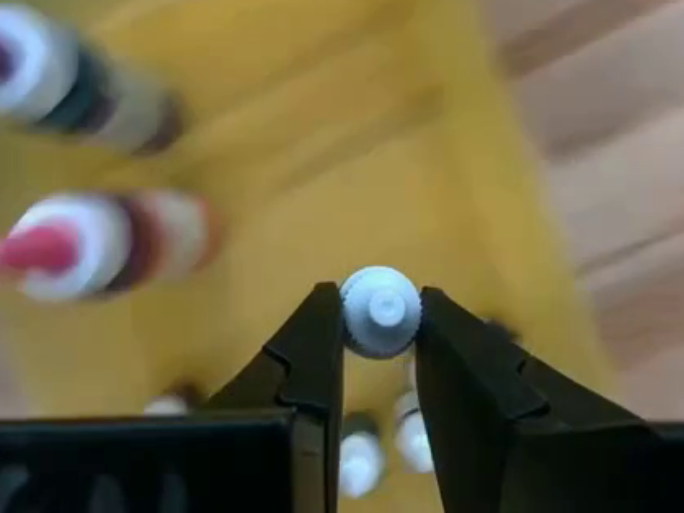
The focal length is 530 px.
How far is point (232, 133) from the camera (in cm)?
23.5
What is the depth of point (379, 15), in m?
0.23
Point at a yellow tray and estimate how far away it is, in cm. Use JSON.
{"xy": [351, 151], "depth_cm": 23.1}
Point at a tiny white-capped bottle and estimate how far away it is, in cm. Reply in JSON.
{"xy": [30, 77], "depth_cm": 14.2}
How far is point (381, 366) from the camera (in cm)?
23.3
